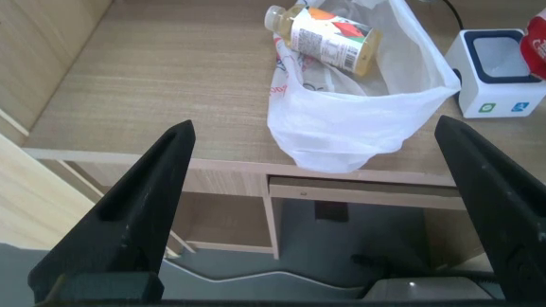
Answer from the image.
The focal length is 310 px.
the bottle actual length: 17.0 centimeters
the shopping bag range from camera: 28.9 centimeters
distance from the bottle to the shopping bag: 17.7 centimeters
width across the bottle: 6.6 centimeters
